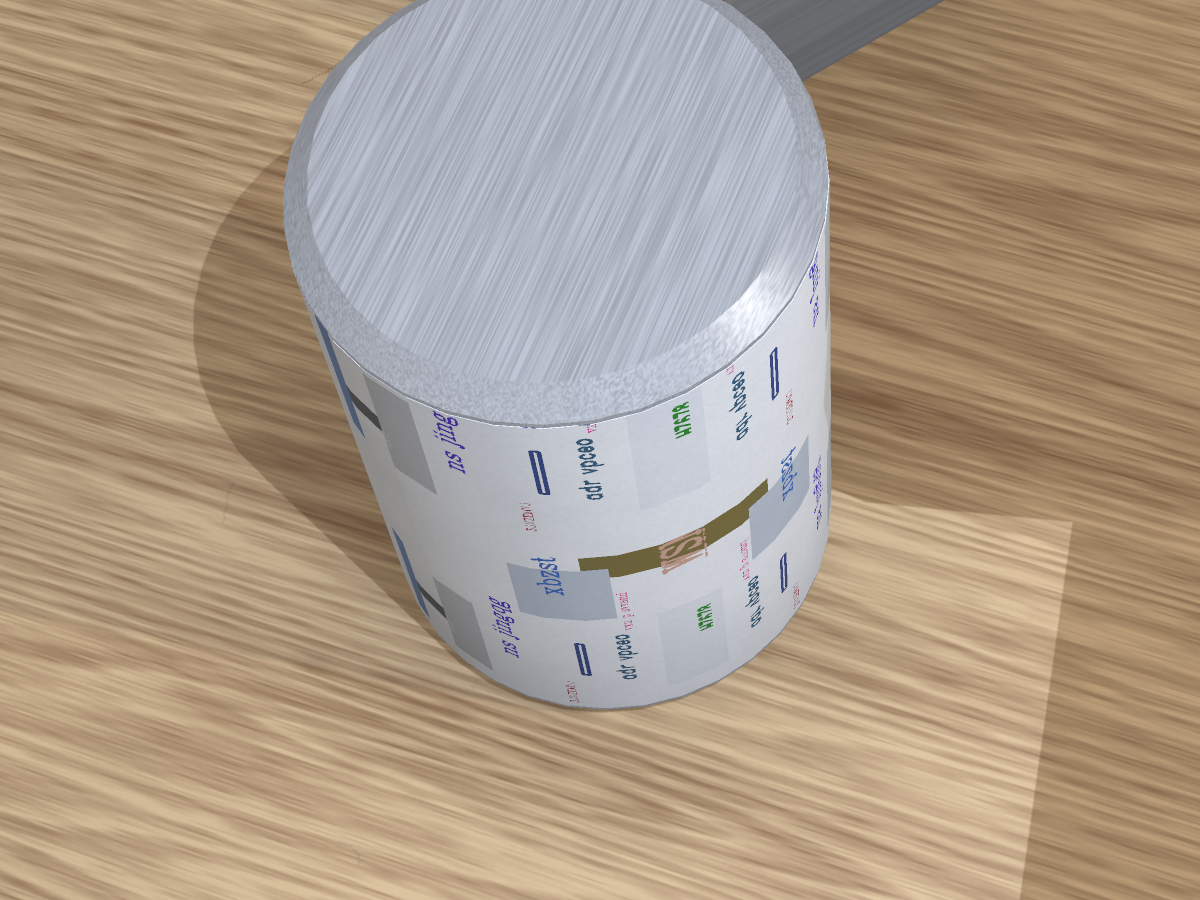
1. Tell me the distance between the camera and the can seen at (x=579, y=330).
33.5 centimeters
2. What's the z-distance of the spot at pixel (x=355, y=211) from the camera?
34.6 centimeters
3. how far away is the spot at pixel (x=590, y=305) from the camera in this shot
33.7 centimeters
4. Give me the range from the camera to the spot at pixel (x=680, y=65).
35.3 centimeters
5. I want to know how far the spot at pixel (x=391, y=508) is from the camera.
39.1 centimeters
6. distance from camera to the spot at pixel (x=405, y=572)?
42.6 centimeters
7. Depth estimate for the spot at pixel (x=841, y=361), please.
45.5 centimeters
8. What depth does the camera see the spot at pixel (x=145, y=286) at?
47.4 centimeters
